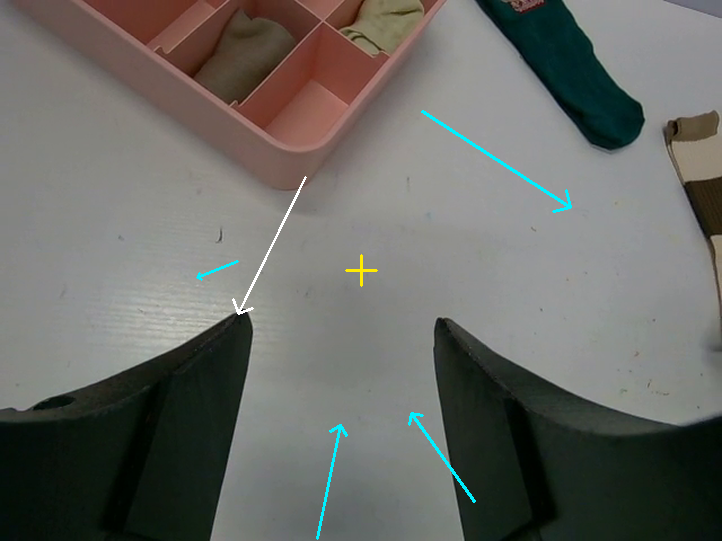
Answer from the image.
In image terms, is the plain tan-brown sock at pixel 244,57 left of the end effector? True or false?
true

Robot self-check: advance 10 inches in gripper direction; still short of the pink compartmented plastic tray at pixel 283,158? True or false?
false

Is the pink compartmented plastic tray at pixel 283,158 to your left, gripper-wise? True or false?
true

